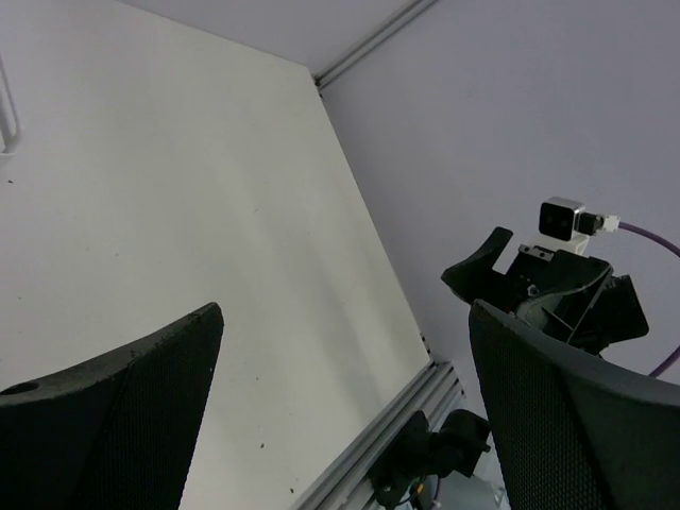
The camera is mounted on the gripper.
**Question:** Of point (458,469) and point (150,328), which one is farther from the camera?
**Answer:** point (458,469)

**Question:** Of point (448,300) and point (206,168), which one is farther from the camera?
**Answer:** point (448,300)

**Question:** Of point (270,479) and point (186,363), which one is farther from the camera?
**Answer:** point (270,479)

**Question:** Quick one: depth of point (152,213), in cm?
**Answer:** approx. 49.5 cm

**Question:** Distance of point (448,300) relative to point (458,469), in cm?
**Answer:** approx. 39.9 cm

